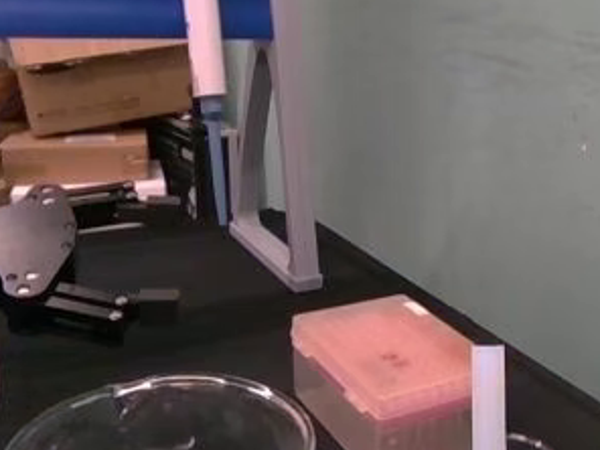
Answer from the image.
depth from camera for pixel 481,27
99.4 centimeters
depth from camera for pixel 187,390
31.1 centimeters
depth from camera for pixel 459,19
103.6 centimeters
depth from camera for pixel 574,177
87.1 centimeters
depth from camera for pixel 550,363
95.4 centimeters
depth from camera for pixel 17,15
59.5 centimeters
